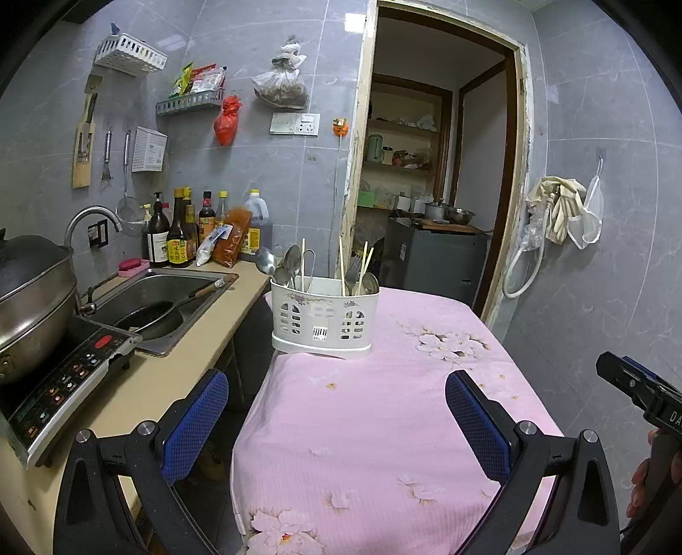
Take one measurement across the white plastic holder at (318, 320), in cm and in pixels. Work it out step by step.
True size ≈ 17.7 cm
Edge pixels: (272, 311), (373, 322)
Apparent size = √((373 - 272)² + (322 - 311)²) = 102 px
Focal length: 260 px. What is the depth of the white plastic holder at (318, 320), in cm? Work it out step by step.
Depth = focal length · true size / apparent size = 260 · 17.7 / 102 = 45.1 cm
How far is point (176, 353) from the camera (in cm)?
39.0
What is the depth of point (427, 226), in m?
1.31
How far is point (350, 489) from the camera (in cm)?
21.7
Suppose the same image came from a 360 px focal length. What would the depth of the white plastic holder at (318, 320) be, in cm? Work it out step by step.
Depth = focal length · true size / apparent size = 360 · 17.7 / 102 = 62.5 cm
